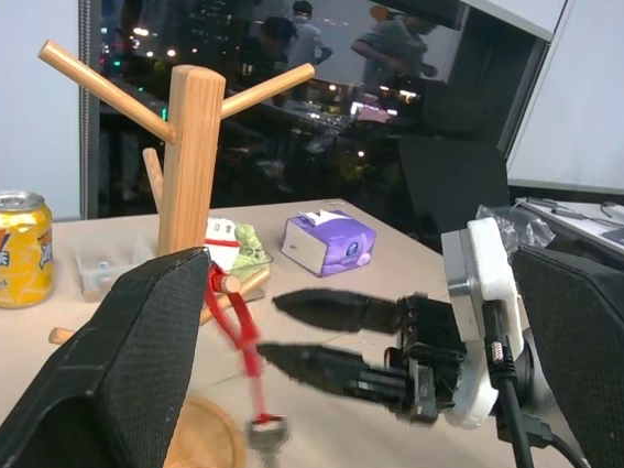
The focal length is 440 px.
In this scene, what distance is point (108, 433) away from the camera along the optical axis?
0.195ft

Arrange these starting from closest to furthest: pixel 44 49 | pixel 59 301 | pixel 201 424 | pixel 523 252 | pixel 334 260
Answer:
pixel 523 252, pixel 44 49, pixel 201 424, pixel 59 301, pixel 334 260

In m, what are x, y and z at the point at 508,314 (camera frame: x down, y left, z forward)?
(0.035, -0.085, 0.183)

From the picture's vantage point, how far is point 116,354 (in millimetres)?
61

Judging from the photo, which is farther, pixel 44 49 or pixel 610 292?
pixel 44 49

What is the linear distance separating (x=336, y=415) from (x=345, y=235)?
34.1 cm

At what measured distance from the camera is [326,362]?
23.1 cm

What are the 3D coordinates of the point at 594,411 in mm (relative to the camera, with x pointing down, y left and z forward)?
(30, -47, 70)

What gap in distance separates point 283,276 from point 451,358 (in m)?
0.460

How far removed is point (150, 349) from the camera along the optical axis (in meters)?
0.070

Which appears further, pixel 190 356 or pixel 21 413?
pixel 190 356

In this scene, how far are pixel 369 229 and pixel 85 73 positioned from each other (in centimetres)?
56.8

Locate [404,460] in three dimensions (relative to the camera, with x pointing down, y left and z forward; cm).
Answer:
(20.3, -8.2, 37.9)

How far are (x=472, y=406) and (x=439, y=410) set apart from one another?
0.019 metres

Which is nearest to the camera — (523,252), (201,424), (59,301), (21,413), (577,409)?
(21,413)

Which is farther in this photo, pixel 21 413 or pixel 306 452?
pixel 306 452

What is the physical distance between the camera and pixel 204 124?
0.244 metres

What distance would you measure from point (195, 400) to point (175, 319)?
0.340 metres

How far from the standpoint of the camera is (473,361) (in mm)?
215

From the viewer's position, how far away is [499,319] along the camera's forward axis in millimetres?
182

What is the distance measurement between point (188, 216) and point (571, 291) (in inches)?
8.79

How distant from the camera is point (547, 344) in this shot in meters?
0.087

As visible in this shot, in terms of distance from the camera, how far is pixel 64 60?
0.686 ft
